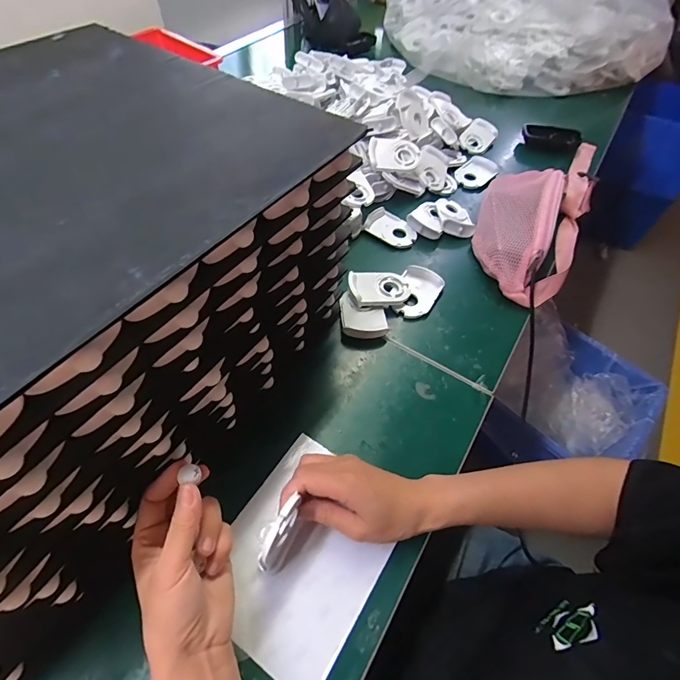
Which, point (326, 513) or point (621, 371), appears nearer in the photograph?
point (326, 513)

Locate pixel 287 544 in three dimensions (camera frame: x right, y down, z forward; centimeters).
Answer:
(-4.6, 17.9, 34.1)

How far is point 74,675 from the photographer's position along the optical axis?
1.000 feet

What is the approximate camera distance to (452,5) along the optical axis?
992mm

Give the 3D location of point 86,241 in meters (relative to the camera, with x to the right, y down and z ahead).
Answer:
(-0.149, -0.058, 0.229)

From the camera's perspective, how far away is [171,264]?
0.733 feet

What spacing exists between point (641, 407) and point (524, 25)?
979 mm

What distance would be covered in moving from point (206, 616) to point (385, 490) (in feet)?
0.521

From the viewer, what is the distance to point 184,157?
0.281m

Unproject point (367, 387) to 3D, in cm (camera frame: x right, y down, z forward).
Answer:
(3.2, 5.6, 46.0)

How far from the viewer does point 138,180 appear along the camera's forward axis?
265 millimetres

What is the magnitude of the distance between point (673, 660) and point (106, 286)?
1.149ft

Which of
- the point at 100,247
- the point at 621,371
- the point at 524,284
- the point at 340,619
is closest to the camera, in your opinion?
the point at 100,247

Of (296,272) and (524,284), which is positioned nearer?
(296,272)

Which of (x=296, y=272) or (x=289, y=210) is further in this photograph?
(x=296, y=272)

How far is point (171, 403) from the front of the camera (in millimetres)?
302

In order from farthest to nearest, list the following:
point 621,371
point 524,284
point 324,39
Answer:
point 621,371 → point 324,39 → point 524,284

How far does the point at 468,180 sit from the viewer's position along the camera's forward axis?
69.5 cm

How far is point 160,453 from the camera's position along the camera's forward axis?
0.313 meters

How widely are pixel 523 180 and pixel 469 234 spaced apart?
13.2 cm

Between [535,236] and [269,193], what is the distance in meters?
0.418

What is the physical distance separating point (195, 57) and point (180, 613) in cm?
94.1

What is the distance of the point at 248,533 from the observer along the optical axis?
36.6 cm
